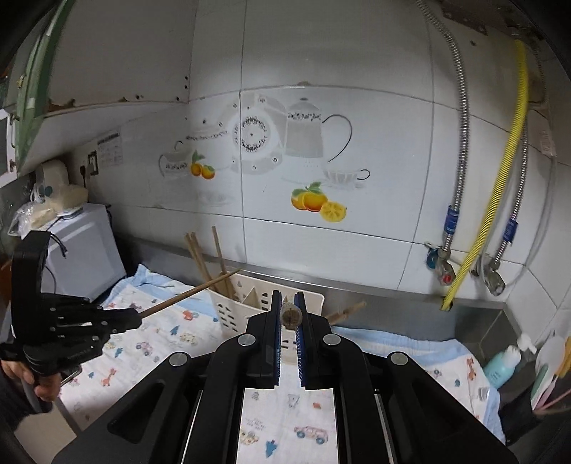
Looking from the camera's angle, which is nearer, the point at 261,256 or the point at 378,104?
the point at 378,104

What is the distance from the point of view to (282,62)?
0.278 m

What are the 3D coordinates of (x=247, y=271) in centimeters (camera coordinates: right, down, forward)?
(-7.9, 6.0, 46.4)

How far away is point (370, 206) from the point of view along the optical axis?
1.150 ft

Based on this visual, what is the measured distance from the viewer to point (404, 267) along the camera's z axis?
0.377 m

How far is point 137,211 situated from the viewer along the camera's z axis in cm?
54.0

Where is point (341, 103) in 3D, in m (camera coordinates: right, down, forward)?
(0.089, -0.221, 0.289)

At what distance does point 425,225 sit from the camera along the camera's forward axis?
329mm

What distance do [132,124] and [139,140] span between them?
0.058 metres

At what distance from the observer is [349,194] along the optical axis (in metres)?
0.354

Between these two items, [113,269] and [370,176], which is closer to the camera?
[370,176]

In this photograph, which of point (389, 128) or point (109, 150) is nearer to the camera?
point (389, 128)

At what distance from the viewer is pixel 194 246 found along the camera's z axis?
0.323 meters

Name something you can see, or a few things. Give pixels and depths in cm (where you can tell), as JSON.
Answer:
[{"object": "white appliance", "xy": [82, 250]}, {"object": "holder", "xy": [228, 310], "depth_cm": 36.1}, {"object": "blue bottle", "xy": [500, 363]}]

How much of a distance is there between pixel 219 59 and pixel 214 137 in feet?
0.546

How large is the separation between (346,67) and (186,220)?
1.525 feet

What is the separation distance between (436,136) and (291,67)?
0.862ft

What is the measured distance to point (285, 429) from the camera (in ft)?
0.840
